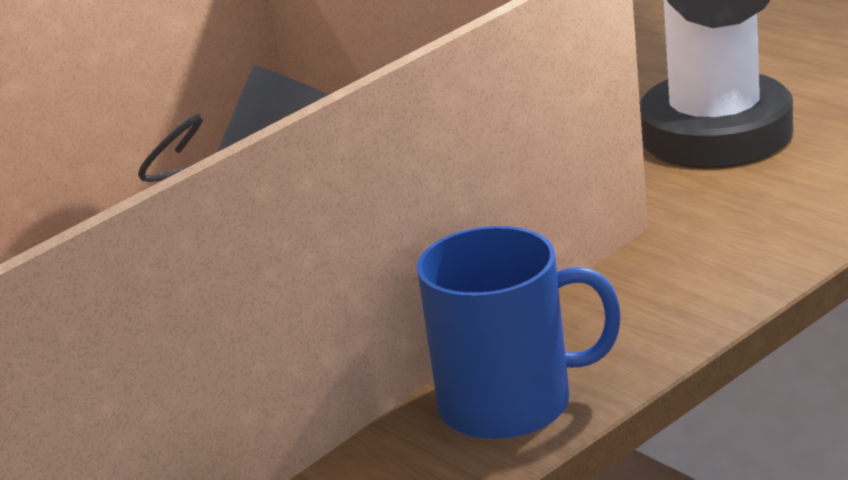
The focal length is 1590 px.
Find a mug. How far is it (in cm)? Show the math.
Pixel: (503, 331)
Edge pixels: (509, 226), (539, 428)
Span in pixels = sqrt((539 - 509)**2 + (428 - 226)**2) = 204 px
Real span ~ 12.8 cm
Distance from the camera = focal length * real span / span in pixels = 1590 * 12.8 / 204 = 99.8 cm
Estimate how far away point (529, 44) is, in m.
1.046
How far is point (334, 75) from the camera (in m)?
1.372
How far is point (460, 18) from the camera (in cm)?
123.2
